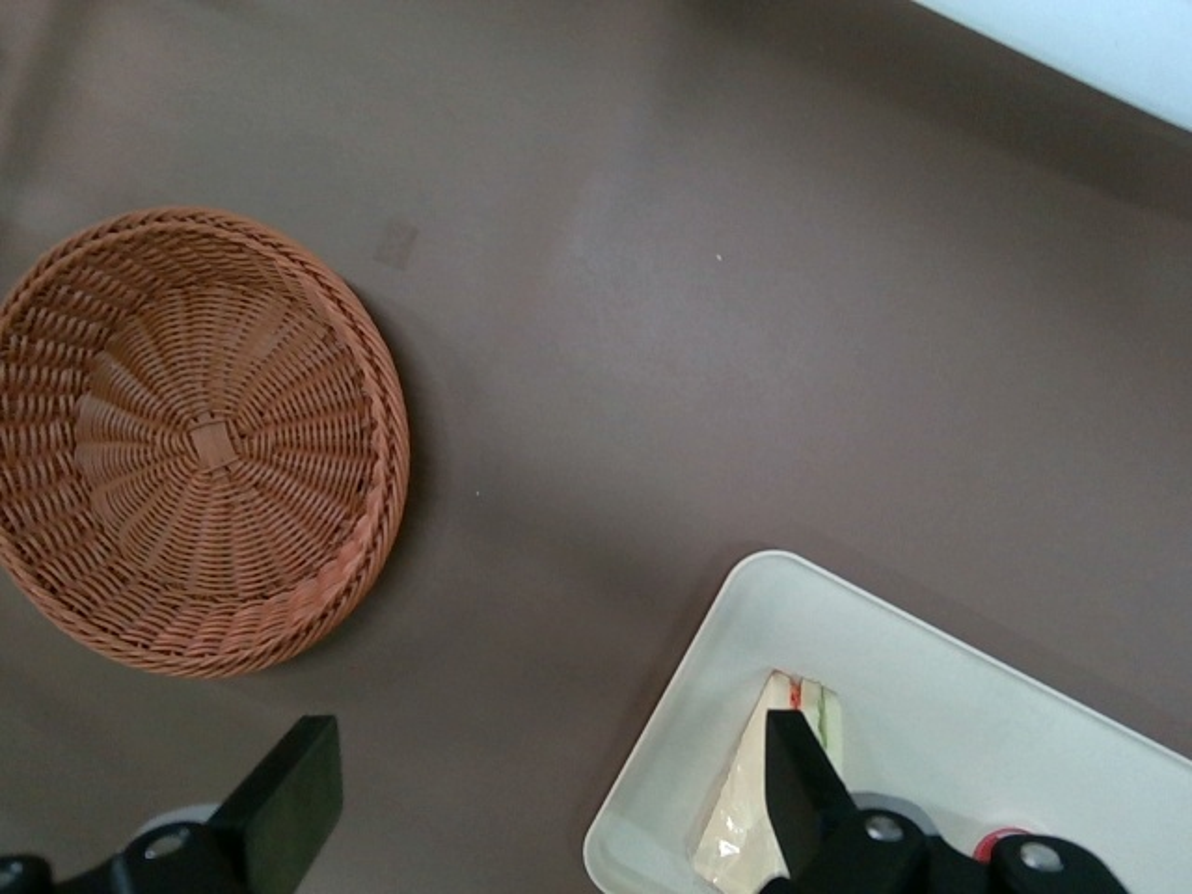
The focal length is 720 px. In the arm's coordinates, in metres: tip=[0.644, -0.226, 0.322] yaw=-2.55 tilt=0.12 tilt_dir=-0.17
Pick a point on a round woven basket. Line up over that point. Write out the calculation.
Round woven basket: pixel (205, 436)
Where the gripper would land: (624, 496)
Offset right in the image ≈ -0.283 m
Offset up in the image ≈ 0.043 m
Image right, in the arm's axes = (cos(yaw), sin(yaw)) = (cos(-2.55), sin(-2.55)) = (-0.830, -0.558)
Image up, in the arm's axes = (-sin(yaw), cos(yaw)) = (0.558, -0.830)
Move = offset right × image right + offset up × image up = -0.283 × (-0.830, -0.558) + 0.043 × (0.558, -0.830) = (0.259, 0.122) m
Target = tip + move = (0.644, -0.226) + (0.259, 0.122) = (0.903, -0.104) m
Length of the move = √(0.259² + 0.122²) = 0.286 m
Already lined up (within 0.02 m)? 0.286 ≥ 0.02, so no
